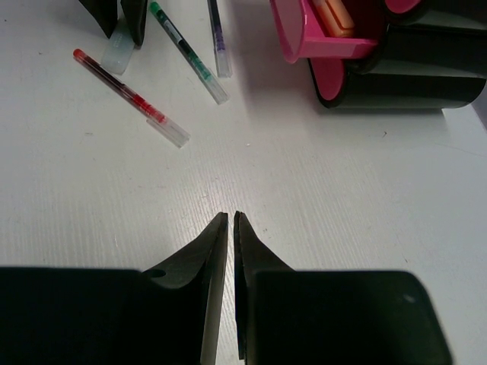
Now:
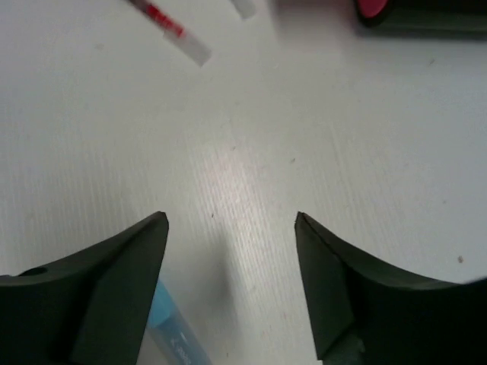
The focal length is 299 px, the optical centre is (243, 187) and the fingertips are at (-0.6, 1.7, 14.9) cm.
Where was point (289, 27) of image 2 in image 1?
[260, 108]
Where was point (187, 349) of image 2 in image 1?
out of view
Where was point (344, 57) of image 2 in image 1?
[307, 133]
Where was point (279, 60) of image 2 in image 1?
[251, 138]
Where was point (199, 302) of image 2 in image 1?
out of view
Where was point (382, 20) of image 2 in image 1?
[337, 104]
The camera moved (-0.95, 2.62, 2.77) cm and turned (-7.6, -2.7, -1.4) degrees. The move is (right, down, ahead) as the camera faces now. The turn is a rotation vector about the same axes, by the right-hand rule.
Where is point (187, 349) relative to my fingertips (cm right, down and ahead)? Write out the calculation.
Match in image 1: out of view, so can't triangulate
Depth: about 21.0 cm
Right of the camera = (x - centre x) * depth / focal length = (187 - 243) * 21.0 / 299 = -3.9 cm
Down from the camera = (y - centre y) * depth / focal length = (349 - 187) * 21.0 / 299 = 11.4 cm
Offset = (right, down, depth) - fingertips = (-3.9, 11.4, 21.0) - (-0.6, 1.7, 14.9) = (-3.3, 9.7, 6.1) cm
Is that point where the fingertips would close? no
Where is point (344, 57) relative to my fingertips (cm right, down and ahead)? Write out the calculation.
Match in image 1: (307, 133)
Lens distortion: small
Without the rotation = (307, 133) rotated by (7.6, 2.7, 1.4) degrees = (326, 92)
Shift in y = 92 - 57 = 35 px
Pixels from centre = 92 - 187 = -95 px
Depth = (focal length * move down - pixels from centre * move ahead) / shift = (299 * 2.62 - (-95) * 2.77) / 35 = (783.38 - (-263.15)) / 35 = 1046.53 / 35 = 29.9 cm
Right of the camera = (x - centre x) * depth / focal length = (344 - 243) * 29.9 / 299 = 10.1 cm
Down from the camera = (y - centre y) * depth / focal length = (57 - 187) * 29.9 / 299 = -13.0 cm
Offset = (right, down, depth) - fingertips = (10.1, -13.0, 29.9) - (-0.6, 1.7, 14.9) = (10.7, -14.7, 15.0) cm
Is that point where the fingertips would close? no
